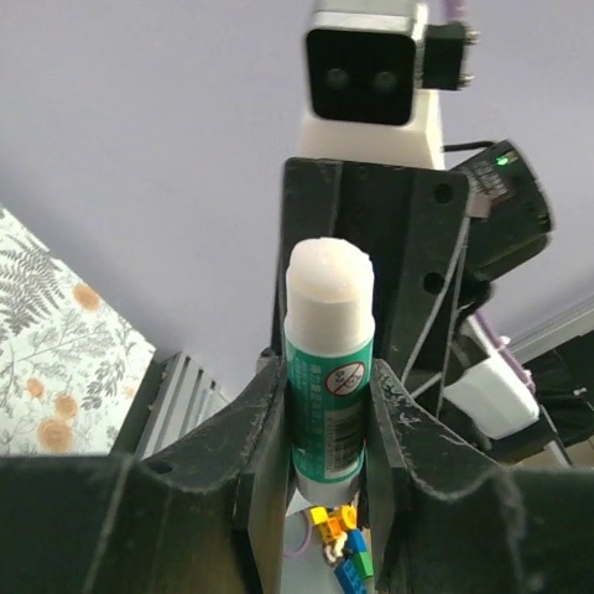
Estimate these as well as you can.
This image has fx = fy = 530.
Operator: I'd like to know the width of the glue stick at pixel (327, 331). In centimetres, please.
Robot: 1.8
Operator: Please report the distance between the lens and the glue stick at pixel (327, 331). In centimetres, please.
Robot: 10.6
